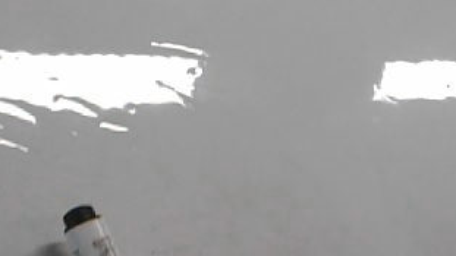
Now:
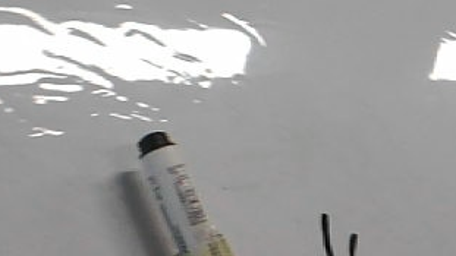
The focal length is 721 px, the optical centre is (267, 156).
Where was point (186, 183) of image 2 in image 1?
[111, 255]
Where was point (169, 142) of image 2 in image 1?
[94, 215]
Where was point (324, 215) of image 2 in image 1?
out of view
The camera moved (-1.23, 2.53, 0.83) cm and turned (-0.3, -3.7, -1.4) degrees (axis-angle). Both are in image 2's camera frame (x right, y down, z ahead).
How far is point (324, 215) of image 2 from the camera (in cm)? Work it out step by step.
Match in image 1: out of view, so can't triangulate
Depth ≈ 33.4 cm
